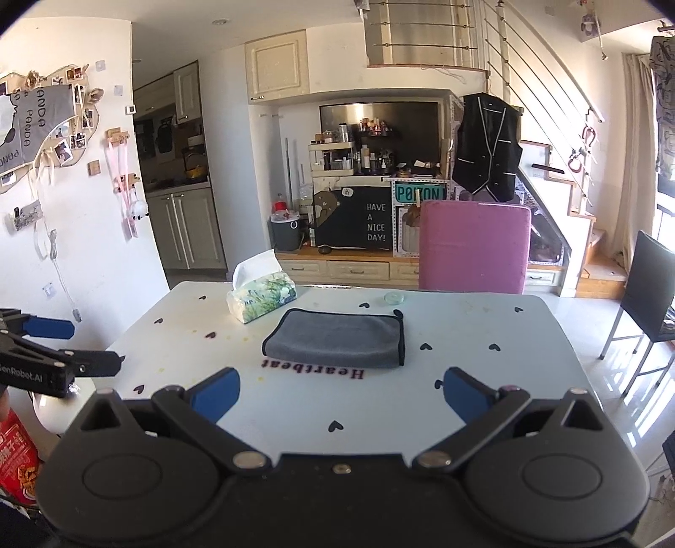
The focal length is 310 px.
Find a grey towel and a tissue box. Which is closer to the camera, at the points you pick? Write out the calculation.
Grey towel: at (329, 339), depth ≈ 70.9 cm
Tissue box: at (268, 291), depth ≈ 81.7 cm
Comparison: 70.9 < 81.7
Closer: grey towel
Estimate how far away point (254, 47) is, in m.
1.698
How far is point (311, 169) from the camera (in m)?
2.260
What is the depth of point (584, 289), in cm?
206.8
